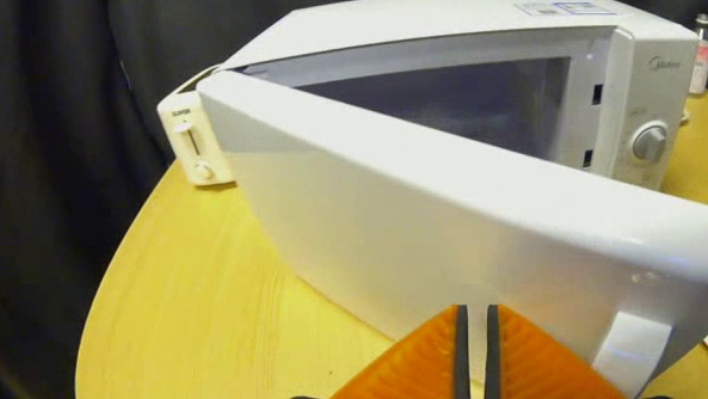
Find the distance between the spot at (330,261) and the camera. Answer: 262 mm
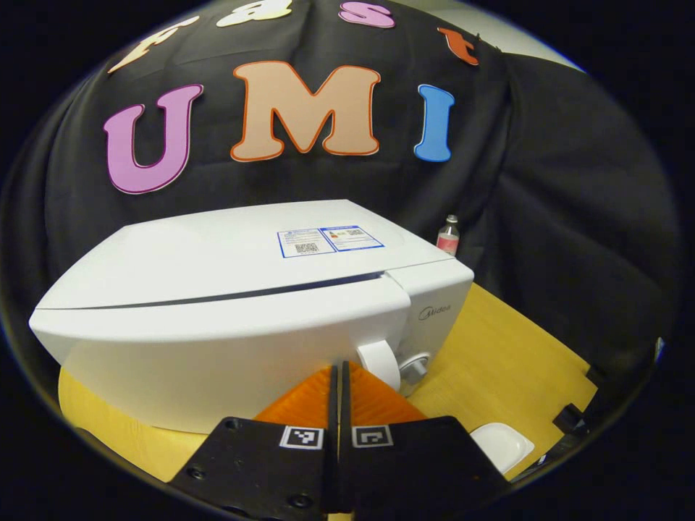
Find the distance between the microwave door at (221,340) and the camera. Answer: 94 mm
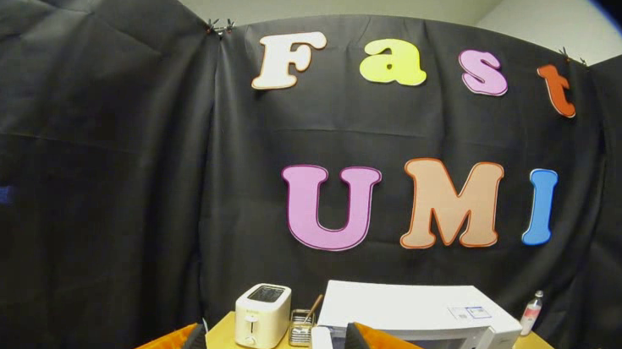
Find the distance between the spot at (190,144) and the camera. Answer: 856 mm
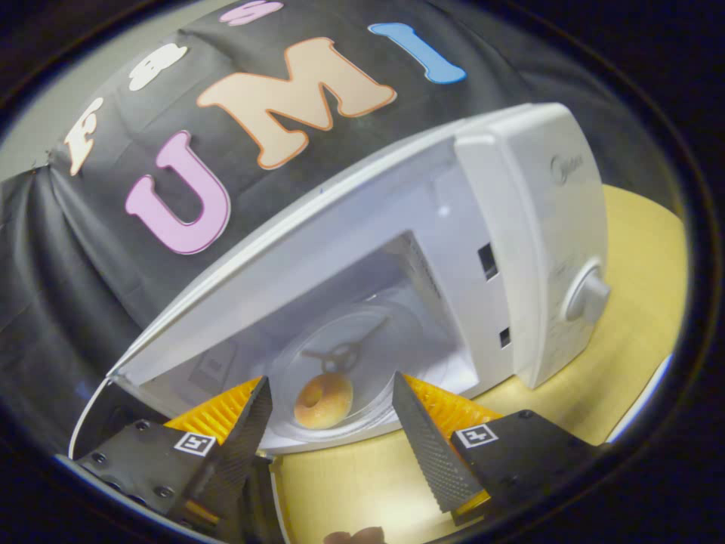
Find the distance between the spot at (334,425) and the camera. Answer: 211 mm
